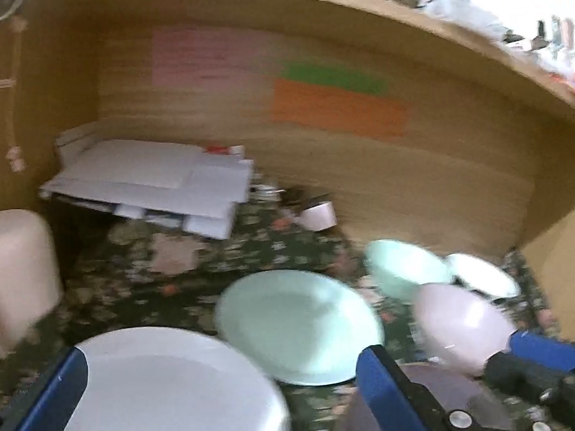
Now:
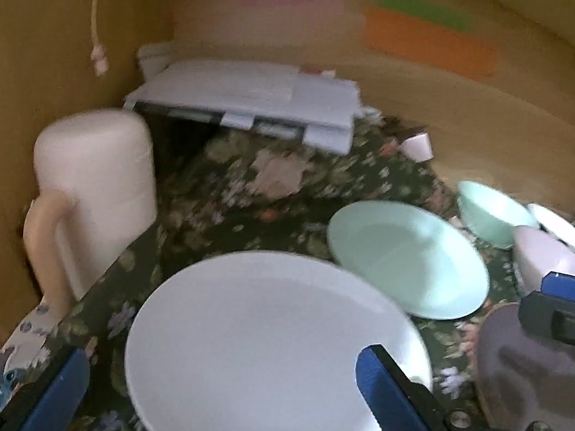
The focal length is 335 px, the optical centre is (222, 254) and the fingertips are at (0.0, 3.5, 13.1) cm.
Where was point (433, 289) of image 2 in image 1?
[319, 354]
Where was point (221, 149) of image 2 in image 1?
[123, 233]
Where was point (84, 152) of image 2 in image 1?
out of view
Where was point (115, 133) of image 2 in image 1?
[20, 233]
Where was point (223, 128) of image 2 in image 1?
[120, 217]
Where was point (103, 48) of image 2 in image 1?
[18, 149]
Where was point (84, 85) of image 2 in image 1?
[4, 179]
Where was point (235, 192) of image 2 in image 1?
[138, 270]
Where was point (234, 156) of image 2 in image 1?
[134, 239]
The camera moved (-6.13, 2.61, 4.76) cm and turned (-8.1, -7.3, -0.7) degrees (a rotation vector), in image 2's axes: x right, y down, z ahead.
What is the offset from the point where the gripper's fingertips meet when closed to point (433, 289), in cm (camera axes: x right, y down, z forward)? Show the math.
Same point in image 1: (319, 354)
Lens distortion: too large to triangulate
Estimated depth ≈ 27.4 cm
Right of the camera ≈ 20.2 cm
Down from the camera ≈ 3.4 cm
Offset = (right, down, depth) − fingertips = (20.2, 3.4, 27.4) − (0.0, 3.5, 13.1) = (20.2, -0.1, 14.3) cm
Would closing now pinch that exact spot? no
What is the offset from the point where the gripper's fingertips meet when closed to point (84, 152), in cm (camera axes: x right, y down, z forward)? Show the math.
Same point in image 1: out of view, so can't triangulate
Estimated depth ≈ 17.5 cm
Right of the camera ≈ -8.0 cm
Down from the camera ≈ -5.9 cm
Offset = (right, down, depth) − fingertips = (-8.0, -5.9, 17.5) − (0.0, 3.5, 13.1) = (-8.0, -9.4, 4.4) cm
Would closing now pinch that exact spot? no
